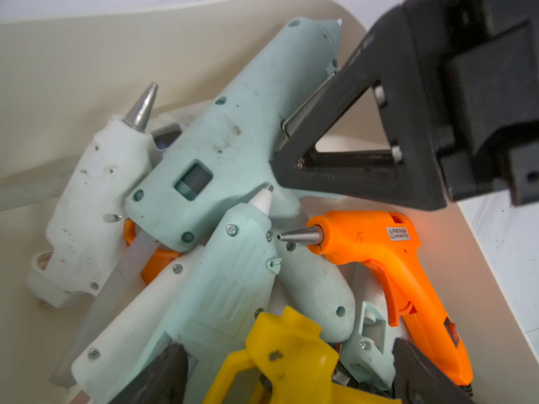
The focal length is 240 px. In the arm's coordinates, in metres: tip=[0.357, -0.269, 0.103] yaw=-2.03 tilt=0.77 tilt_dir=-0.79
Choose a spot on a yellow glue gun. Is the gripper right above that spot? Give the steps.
Yellow glue gun: at (300, 393)
Spot straight below the gripper: (284, 351)
Offset right in the image ~ 0.000 m
Offset up in the image ~ -0.008 m
Image right, in the arm's axes = (cos(yaw), sin(yaw)) = (cos(-2.03), sin(-2.03)) = (-0.443, -0.896)
Image up, in the arm's axes = (-sin(yaw), cos(yaw)) = (0.896, -0.443)
Move = offset right * image right + offset up * image up = 0.000 * (-0.443, -0.896) + (-0.008) * (0.896, -0.443) = (-0.007, 0.004) m
New position = tip + move = (0.357, -0.269) + (-0.007, 0.004) = (0.350, -0.265) m
Distance to move = sqrt((-0.007)**2 + 0.004**2) = 0.008 m
Lined up (within 0.02 m)? 0.008 < 0.02, so yes
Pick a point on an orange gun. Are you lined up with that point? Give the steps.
Orange gun: at (375, 241)
Spot straight below the gripper: (284, 351)
Offset right in the image ~ 0.056 m
Offset up in the image ~ 0.044 m
Image right, in the arm's axes = (cos(yaw), sin(yaw)) = (cos(-2.03), sin(-2.03)) = (-0.443, -0.896)
Image up, in the arm's axes = (-sin(yaw), cos(yaw)) = (0.896, -0.443)
Move = offset right * image right + offset up * image up = 0.056 * (-0.443, -0.896) + 0.044 * (0.896, -0.443) = (0.015, -0.070) m
New position = tip + move = (0.357, -0.269) + (0.015, -0.070) = (0.372, -0.339) m
Distance to move = sqrt(0.015**2 + (-0.070)**2) = 0.072 m
Lined up (within 0.02 m)? 0.072 >= 0.02, so no
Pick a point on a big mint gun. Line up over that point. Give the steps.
Big mint gun: at (226, 148)
Spot straight below the gripper: (284, 351)
Offset right in the image ~ -0.026 m
Offset up in the image ~ 0.083 m
Image right, in the arm's axes = (cos(yaw), sin(yaw)) = (cos(-2.03), sin(-2.03)) = (-0.443, -0.896)
Image up, in the arm's axes = (-sin(yaw), cos(yaw)) = (0.896, -0.443)
Move = offset right * image right + offset up * image up = -0.026 * (-0.443, -0.896) + 0.083 * (0.896, -0.443) = (0.086, -0.013) m
New position = tip + move = (0.357, -0.269) + (0.086, -0.013) = (0.443, -0.282) m
Distance to move = sqrt(0.086**2 + (-0.013)**2) = 0.087 m
Lined up before the move (within 0.02 m)? 0.087 >= 0.02, so no
